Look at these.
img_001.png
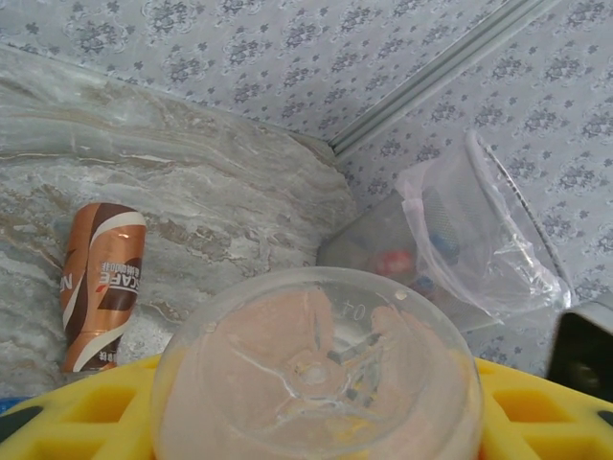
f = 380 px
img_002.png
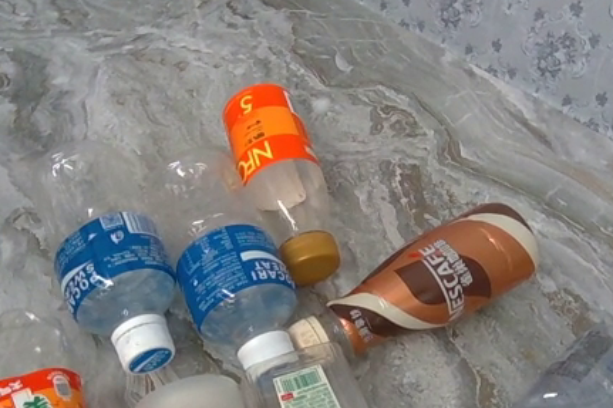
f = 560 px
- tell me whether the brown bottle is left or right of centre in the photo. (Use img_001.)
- Left
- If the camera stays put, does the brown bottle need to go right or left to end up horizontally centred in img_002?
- Left
